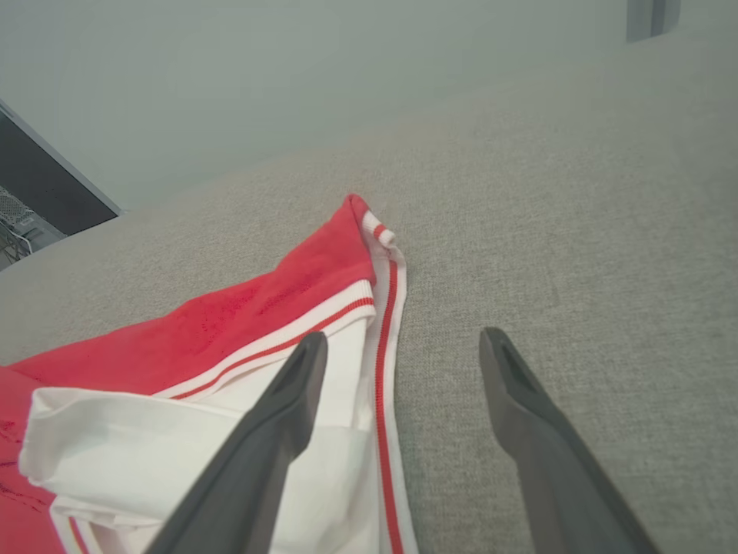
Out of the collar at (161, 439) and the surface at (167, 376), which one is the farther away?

the surface at (167, 376)

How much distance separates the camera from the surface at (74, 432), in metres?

0.138 m

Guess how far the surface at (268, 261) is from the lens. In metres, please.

0.230 m

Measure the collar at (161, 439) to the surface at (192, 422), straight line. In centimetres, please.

1.2 cm

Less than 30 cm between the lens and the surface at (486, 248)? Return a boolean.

true

